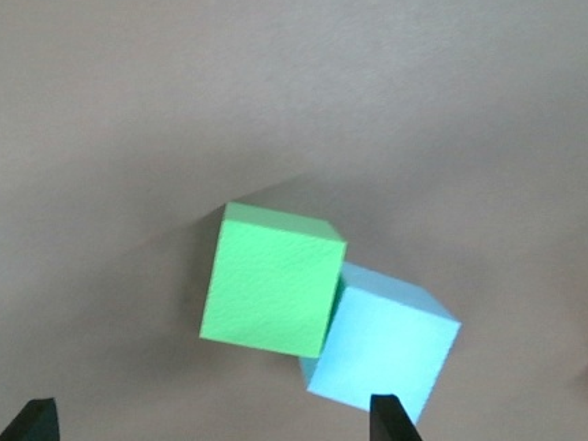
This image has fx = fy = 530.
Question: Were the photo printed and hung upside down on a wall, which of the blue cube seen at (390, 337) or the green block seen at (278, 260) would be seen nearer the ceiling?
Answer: The blue cube.

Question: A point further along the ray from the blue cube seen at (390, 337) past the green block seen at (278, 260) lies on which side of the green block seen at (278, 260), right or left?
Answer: Left.

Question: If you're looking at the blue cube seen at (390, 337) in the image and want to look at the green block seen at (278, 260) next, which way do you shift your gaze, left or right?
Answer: Left.

